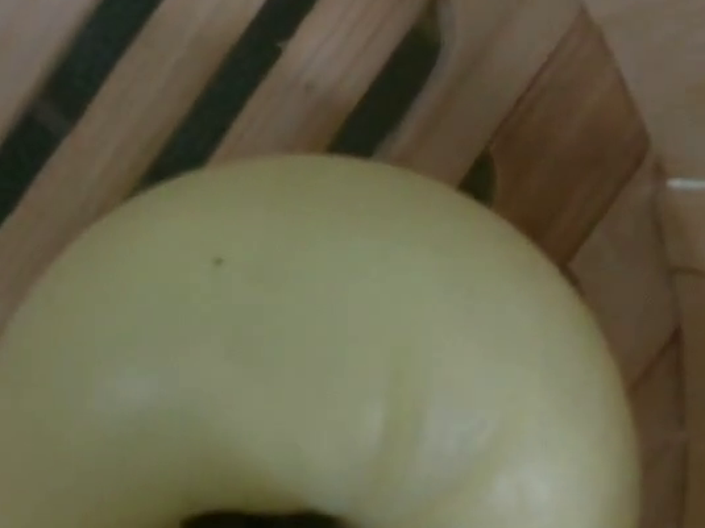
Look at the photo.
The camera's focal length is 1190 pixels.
The camera is separated from point (620, 464) by four inches.
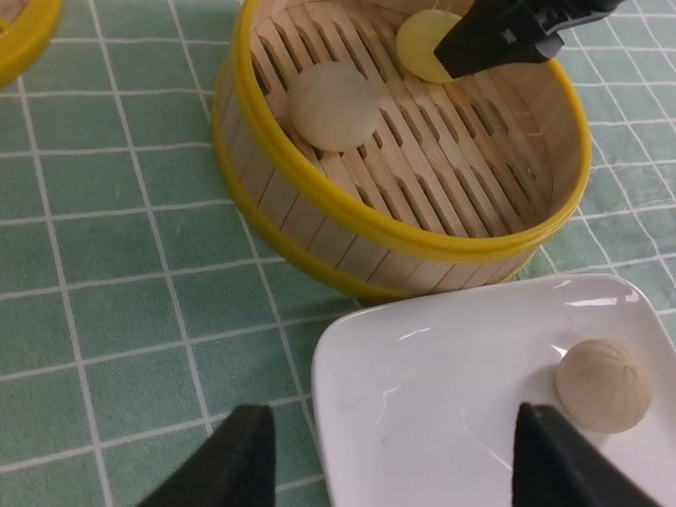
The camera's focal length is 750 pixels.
The camera is separated from point (398, 483) by fourteen inches.
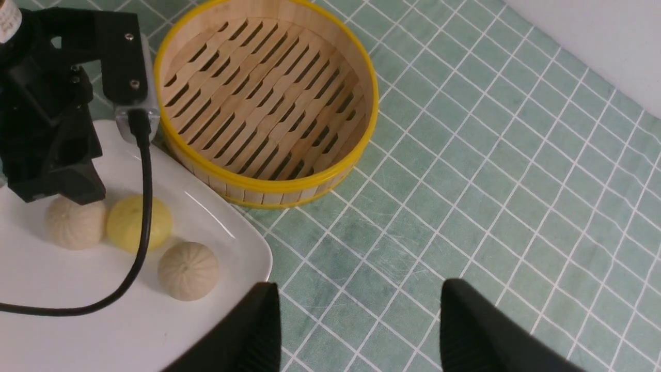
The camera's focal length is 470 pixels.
The camera is separated from point (298, 252) by nineteen inches.
